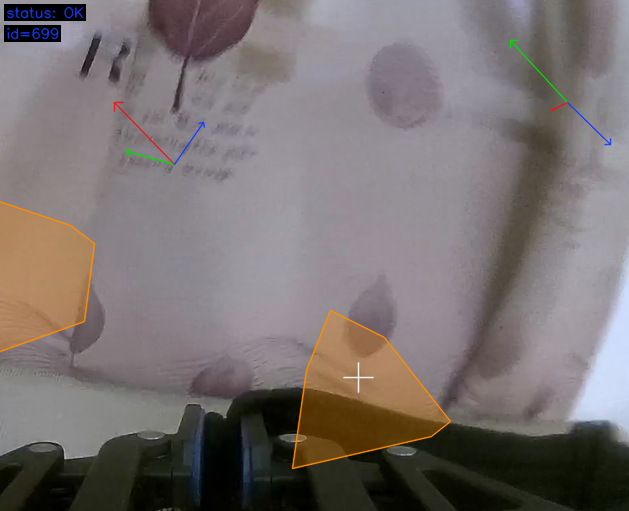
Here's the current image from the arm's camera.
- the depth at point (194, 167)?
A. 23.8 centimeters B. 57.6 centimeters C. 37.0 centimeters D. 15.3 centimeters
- C. 37.0 centimeters
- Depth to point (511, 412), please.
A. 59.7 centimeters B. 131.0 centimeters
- A. 59.7 centimeters
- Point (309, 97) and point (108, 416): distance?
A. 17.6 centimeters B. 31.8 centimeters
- B. 31.8 centimeters
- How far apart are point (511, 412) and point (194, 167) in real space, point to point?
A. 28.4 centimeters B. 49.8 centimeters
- B. 49.8 centimeters
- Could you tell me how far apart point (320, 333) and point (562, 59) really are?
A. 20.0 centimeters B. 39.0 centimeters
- B. 39.0 centimeters
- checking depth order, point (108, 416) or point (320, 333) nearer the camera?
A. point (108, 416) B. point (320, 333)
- A. point (108, 416)
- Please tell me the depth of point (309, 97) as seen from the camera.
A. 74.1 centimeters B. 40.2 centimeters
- B. 40.2 centimeters
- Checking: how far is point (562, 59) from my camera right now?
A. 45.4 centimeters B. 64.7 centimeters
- A. 45.4 centimeters
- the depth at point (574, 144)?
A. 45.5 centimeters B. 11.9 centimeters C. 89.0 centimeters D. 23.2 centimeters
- A. 45.5 centimeters
